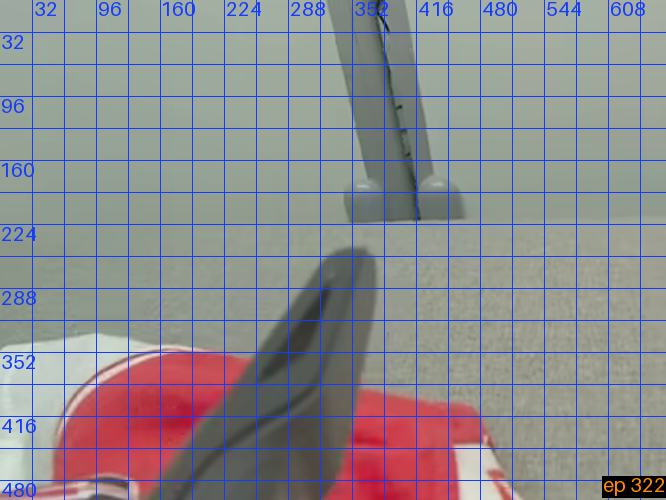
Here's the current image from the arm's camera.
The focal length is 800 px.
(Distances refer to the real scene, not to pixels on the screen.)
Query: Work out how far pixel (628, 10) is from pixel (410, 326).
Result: About 379 millimeters.
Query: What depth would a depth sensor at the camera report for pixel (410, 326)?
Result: About 308 millimeters.
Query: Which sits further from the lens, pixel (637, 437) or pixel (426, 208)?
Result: Pixel (426, 208).
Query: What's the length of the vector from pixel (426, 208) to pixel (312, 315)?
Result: About 629 millimeters.
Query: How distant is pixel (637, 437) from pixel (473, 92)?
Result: About 459 millimeters.
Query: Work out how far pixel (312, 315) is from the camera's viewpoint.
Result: About 96 millimeters.
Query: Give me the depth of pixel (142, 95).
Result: About 762 millimeters.
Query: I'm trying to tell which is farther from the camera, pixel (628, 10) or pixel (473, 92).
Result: Pixel (473, 92).
